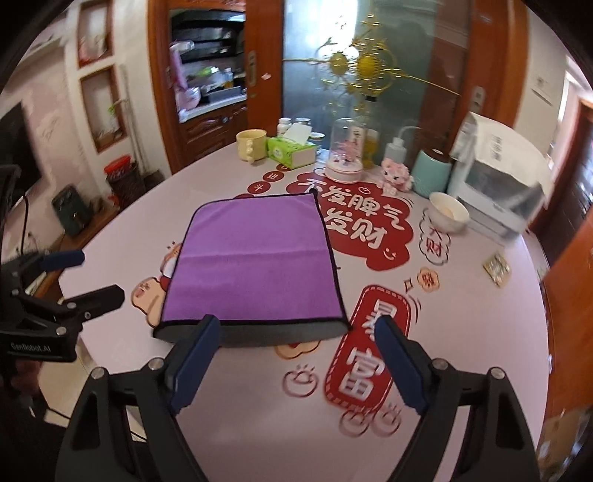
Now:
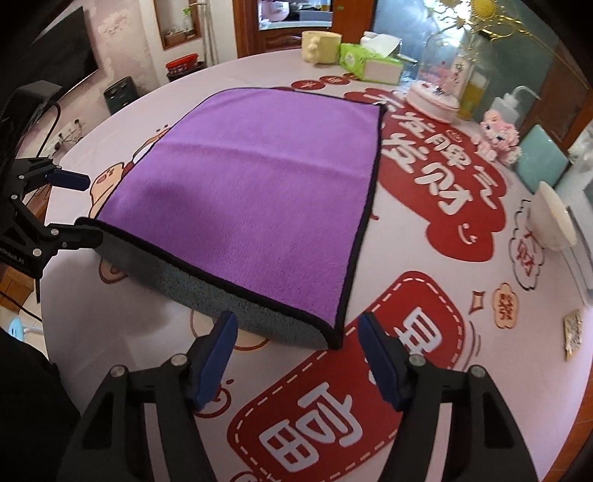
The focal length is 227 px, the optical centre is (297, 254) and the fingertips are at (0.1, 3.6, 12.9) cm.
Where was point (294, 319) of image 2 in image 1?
[330, 321]
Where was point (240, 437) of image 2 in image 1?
[333, 393]
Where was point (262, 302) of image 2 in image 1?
[309, 321]
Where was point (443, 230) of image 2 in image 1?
[375, 259]
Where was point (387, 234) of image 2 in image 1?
[347, 274]
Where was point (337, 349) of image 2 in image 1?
[351, 330]
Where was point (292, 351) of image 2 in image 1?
[332, 341]
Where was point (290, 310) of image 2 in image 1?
[326, 319]
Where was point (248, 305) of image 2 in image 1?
[302, 326]
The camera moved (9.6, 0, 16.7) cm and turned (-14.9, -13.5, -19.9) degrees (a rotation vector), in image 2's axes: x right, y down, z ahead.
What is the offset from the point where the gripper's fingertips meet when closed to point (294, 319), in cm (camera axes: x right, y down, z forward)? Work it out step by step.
Same point in image 1: (330, 321)
Lens distortion: small
Without the rotation = (330, 321) rotated by (14.9, 13.5, 19.9) degrees = (368, 279)
Parallax in x = 368 - 294 = 74 px
Pixels from centre = 368 - 297 = 71 px
Depth = (focal length · move right - pixels from centre · move ahead) / parallax = (227 · 9.6 - 71 · 16.7) / 74 = (2179.2 - 1185.7) / 74 = 993.5 / 74 = 13.4 cm
Right of the camera = (x - centre x) · depth / focal length = (294 - 297) · 13.4 / 227 = -0.2 cm
Down from the camera = (y - centre y) · depth / focal length = (319 - 254) · 13.4 / 227 = 3.8 cm
From the fingertips = (right, down, depth) - fingertips = (-0.2, 3.8, 13.4) - (0.1, 3.6, 12.9) = (-0.3, 0.2, 0.5) cm
Between the fingers? yes
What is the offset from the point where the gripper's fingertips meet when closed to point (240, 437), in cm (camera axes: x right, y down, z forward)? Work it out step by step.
Same point in image 1: (333, 393)
Lens distortion: too large to triangulate
Estimated depth ≈ 12.0 cm
Right of the camera ≈ -4.1 cm
Down from the camera ≈ 13.2 cm
From the fingertips = (right, down, depth) - fingertips = (-4.1, 13.2, 12.0) - (0.1, 3.6, 12.9) = (-4.2, 9.6, -0.9) cm
Between the fingers? no
